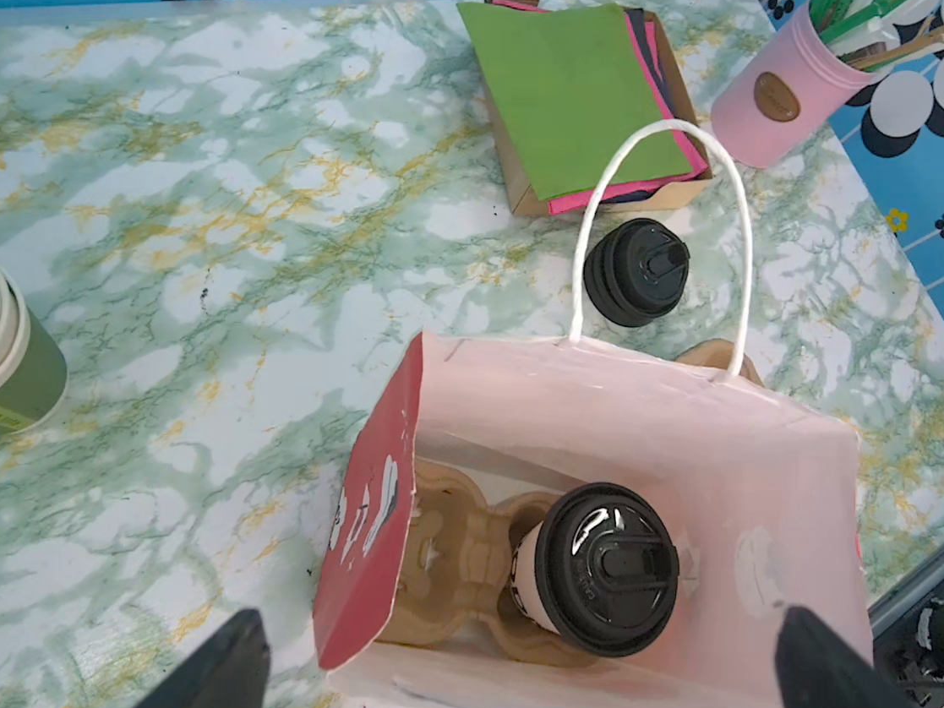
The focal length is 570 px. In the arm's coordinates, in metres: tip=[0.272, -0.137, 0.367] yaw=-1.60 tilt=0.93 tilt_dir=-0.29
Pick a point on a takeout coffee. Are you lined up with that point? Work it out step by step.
Takeout coffee: pixel (595, 570)
Going straight down, the gripper lands at: (349, 598)
Error right in the picture: about 0.121 m
Error up in the picture: about 0.015 m
Picture right, in the arm's axes = (cos(yaw), sin(yaw)) = (cos(-1.60), sin(-1.60)) = (-0.029, -1.000)
Picture up, in the arm's axes = (-sin(yaw), cos(yaw)) = (1.000, -0.029)
Move = error right * picture right + error up * picture up = 0.121 * (-0.029, -1.000) + 0.015 * (1.000, -0.029) = (0.011, -0.121) m
Target = tip + move = (0.272, -0.137) + (0.011, -0.121) = (0.283, -0.258) m
Length of the move = sqrt(0.011^2 + (-0.121)^2) = 0.121 m
Lined up (within 0.02 m)? 0.121 >= 0.02, so no
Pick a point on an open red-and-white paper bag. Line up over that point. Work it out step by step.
Open red-and-white paper bag: pixel (639, 404)
Going straight down, the gripper lands at: (349, 598)
Error right in the picture: about 0.120 m
Error up in the picture: about 0.087 m
Picture right, in the arm's axes = (cos(yaw), sin(yaw)) = (cos(-1.60), sin(-1.60)) = (-0.029, -1.000)
Picture up, in the arm's axes = (-sin(yaw), cos(yaw)) = (1.000, -0.029)
Move = error right * picture right + error up * picture up = 0.120 * (-0.029, -1.000) + 0.087 * (1.000, -0.029) = (0.084, -0.123) m
Target = tip + move = (0.272, -0.137) + (0.084, -0.123) = (0.356, -0.260) m
Length of the move = sqrt(0.084^2 + (-0.123)^2) = 0.149 m
Lined up before moving (within 0.02 m)? 0.149 >= 0.02, so no
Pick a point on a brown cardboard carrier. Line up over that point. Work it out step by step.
Brown cardboard carrier: pixel (464, 552)
Going straight down, the gripper lands at: (349, 598)
Error right in the picture: about 0.071 m
Error up in the picture: about 0.027 m
Picture right, in the arm's axes = (cos(yaw), sin(yaw)) = (cos(-1.60), sin(-1.60)) = (-0.029, -1.000)
Picture up, in the arm's axes = (-sin(yaw), cos(yaw)) = (1.000, -0.029)
Move = error right * picture right + error up * picture up = 0.071 * (-0.029, -1.000) + 0.027 * (1.000, -0.029) = (0.025, -0.072) m
Target = tip + move = (0.272, -0.137) + (0.025, -0.072) = (0.297, -0.209) m
Length of the move = sqrt(0.025^2 + (-0.072)^2) = 0.076 m
Lined up before moving (within 0.02 m)? 0.076 >= 0.02, so no
